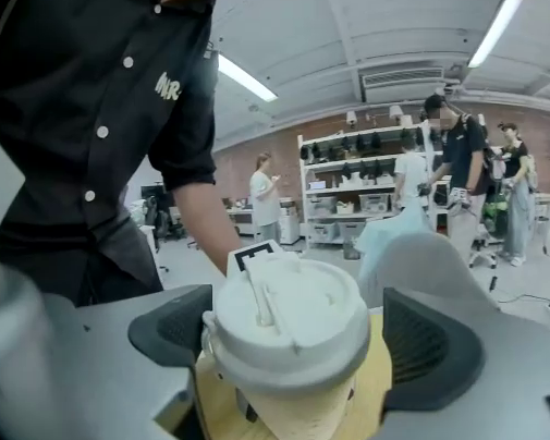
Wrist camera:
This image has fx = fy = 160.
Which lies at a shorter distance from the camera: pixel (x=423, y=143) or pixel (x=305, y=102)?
pixel (x=423, y=143)
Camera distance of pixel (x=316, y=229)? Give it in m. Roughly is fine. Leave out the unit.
2.8
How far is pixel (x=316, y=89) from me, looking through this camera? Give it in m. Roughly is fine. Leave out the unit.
2.5
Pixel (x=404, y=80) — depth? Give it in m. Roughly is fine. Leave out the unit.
1.5
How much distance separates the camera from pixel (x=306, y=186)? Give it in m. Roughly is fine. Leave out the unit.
2.9
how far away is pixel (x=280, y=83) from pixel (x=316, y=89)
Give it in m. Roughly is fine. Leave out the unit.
0.7
